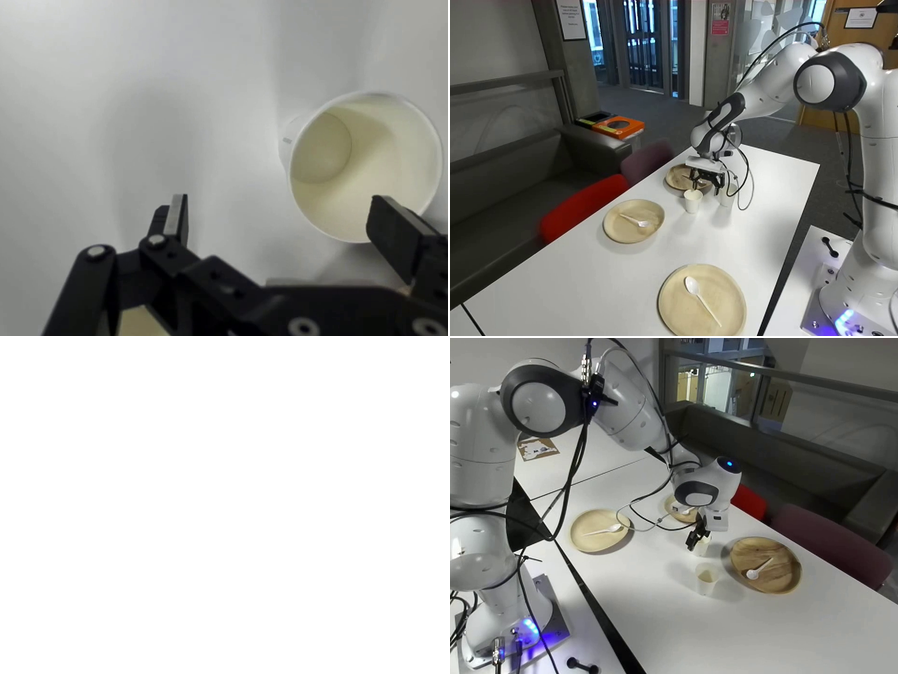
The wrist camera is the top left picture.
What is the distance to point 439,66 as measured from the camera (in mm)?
269

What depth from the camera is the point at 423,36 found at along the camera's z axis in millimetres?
265

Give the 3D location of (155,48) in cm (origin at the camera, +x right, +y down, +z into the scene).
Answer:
(-5.1, -8.8, 25.9)

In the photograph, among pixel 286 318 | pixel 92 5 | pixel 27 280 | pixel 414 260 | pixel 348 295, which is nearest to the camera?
pixel 286 318

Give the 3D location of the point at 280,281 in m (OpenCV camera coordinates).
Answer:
(0.047, 0.094, 0.296)

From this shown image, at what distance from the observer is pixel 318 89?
0.881 feet

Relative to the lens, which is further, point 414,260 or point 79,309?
point 414,260

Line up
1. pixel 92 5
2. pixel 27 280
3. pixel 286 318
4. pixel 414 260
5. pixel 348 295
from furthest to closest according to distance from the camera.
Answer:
pixel 27 280, pixel 92 5, pixel 414 260, pixel 348 295, pixel 286 318

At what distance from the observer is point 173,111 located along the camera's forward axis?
0.267 metres

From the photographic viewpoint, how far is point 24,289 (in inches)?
11.38

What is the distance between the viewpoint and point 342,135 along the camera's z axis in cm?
27.5

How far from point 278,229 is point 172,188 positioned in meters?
0.091

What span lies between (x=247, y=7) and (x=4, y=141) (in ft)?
0.683

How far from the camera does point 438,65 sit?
269mm

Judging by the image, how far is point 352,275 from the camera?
29.7cm

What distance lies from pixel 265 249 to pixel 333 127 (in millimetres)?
111

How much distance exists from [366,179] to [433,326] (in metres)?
0.188

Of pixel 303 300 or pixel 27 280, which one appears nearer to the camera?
pixel 303 300

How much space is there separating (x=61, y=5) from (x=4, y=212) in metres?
0.164

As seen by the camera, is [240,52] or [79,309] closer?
[79,309]

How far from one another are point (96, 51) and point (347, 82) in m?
0.188

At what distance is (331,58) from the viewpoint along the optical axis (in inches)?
10.43

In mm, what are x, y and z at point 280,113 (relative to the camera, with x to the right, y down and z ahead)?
(42, -42, 271)
